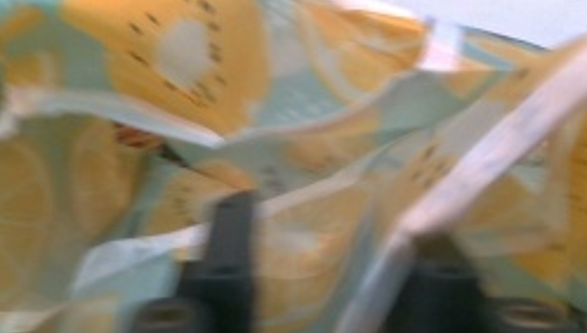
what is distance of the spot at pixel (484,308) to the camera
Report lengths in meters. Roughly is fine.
0.07 meters
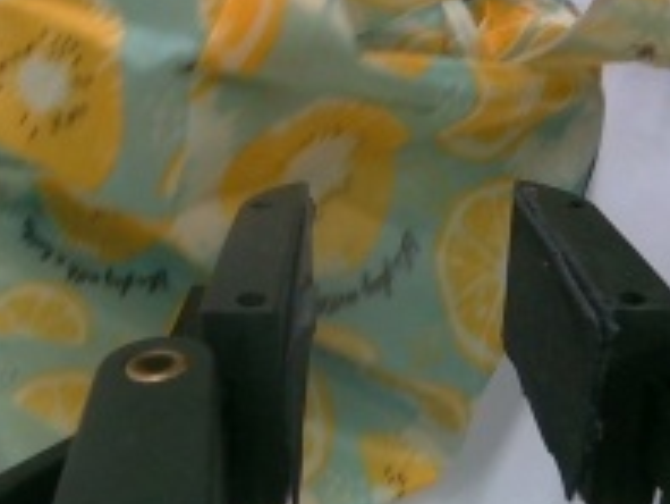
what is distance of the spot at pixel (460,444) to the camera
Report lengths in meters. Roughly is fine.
0.22 meters
